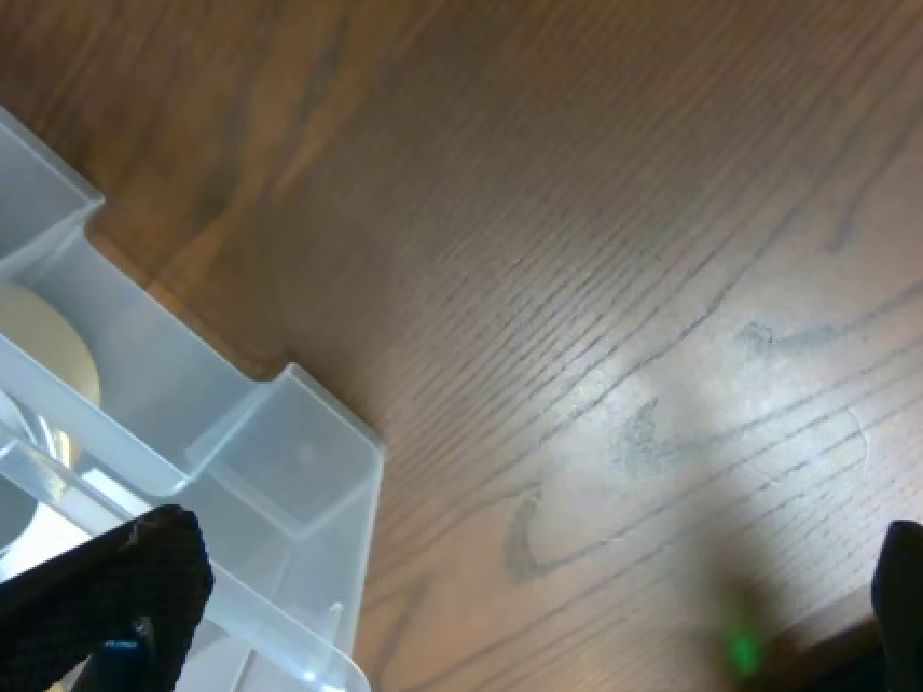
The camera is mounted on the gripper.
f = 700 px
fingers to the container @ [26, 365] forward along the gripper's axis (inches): 4.5
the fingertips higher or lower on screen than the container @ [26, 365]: lower
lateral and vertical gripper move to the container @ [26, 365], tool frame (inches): 6.1 to the left and 1.2 down
